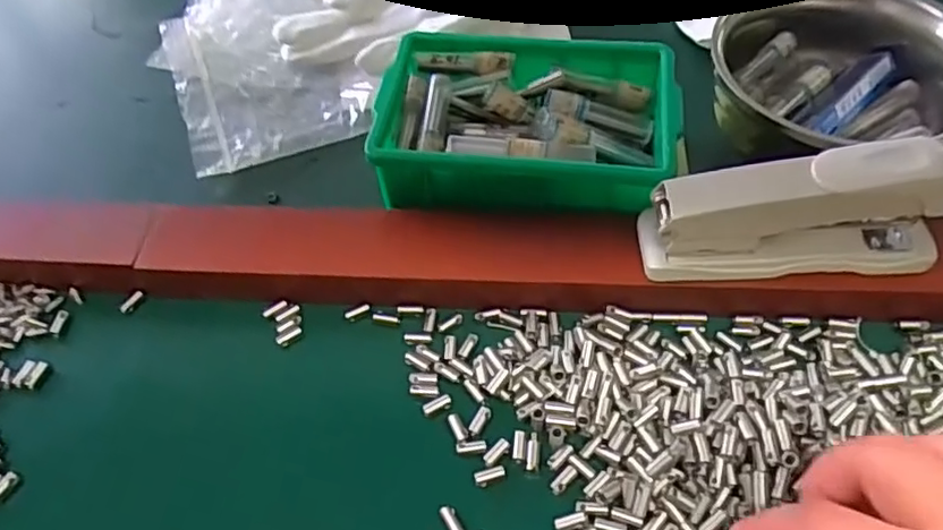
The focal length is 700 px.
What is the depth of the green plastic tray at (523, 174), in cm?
36.0
